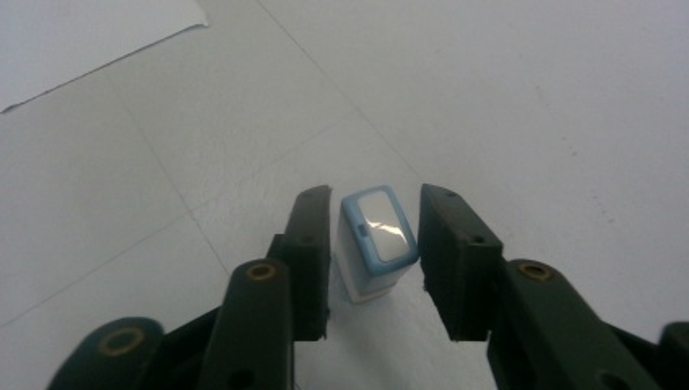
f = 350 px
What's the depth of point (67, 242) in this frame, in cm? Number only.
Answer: 14.8
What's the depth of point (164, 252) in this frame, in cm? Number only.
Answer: 14.8
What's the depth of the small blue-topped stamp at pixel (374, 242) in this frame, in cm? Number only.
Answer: 9.0
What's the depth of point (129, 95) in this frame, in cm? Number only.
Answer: 17.7
